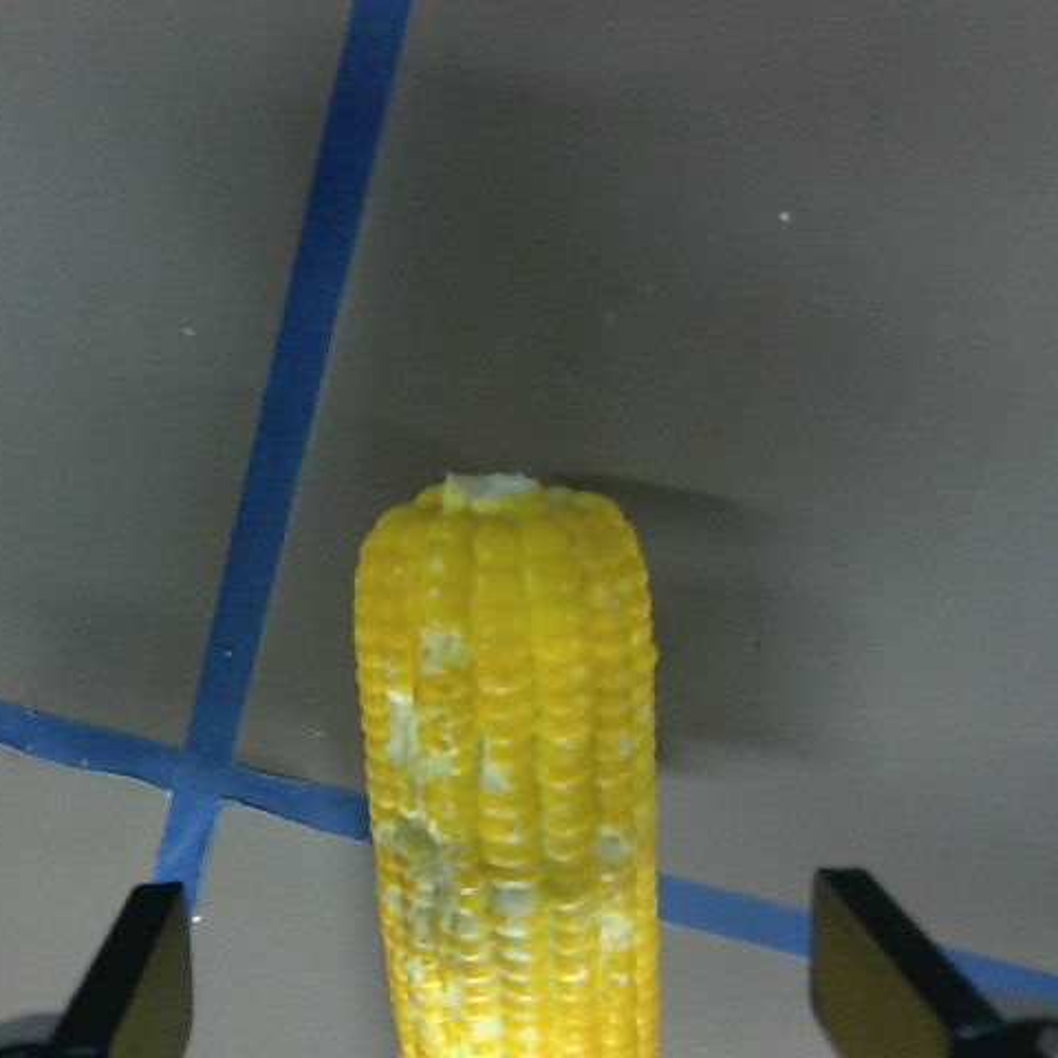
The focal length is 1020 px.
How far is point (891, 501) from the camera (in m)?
0.192
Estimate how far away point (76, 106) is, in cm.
18.6
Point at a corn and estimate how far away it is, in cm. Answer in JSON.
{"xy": [503, 611], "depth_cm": 15.1}
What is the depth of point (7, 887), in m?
0.217
